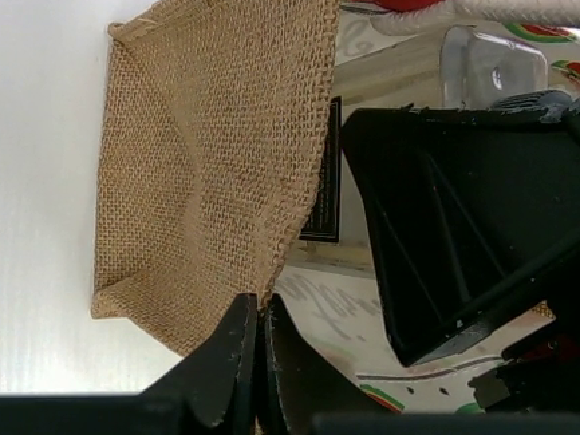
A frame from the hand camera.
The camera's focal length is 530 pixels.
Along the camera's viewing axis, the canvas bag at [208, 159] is 181 millimeters out.
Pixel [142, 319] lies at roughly 221 millimeters from the camera.
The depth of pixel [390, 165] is 152 millimeters.
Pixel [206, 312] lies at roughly 178 millimeters from the camera.
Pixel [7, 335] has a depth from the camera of 227 millimeters.
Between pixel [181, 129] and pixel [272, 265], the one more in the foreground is pixel [272, 265].
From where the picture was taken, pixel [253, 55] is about 154 millimeters away.
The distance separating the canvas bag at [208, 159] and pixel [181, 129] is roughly 44 millimeters.
